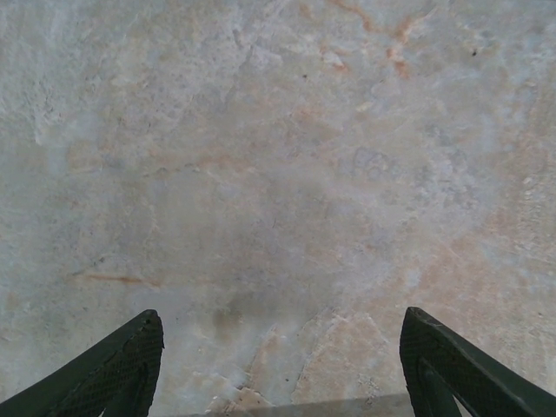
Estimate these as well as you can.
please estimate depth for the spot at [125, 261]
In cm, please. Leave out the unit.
12.6

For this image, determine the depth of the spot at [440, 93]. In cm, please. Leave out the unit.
15.5

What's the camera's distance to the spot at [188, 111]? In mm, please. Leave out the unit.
141

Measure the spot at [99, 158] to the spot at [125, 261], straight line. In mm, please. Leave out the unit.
42

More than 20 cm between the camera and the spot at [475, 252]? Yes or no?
no

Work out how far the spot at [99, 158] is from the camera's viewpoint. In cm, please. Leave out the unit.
13.3

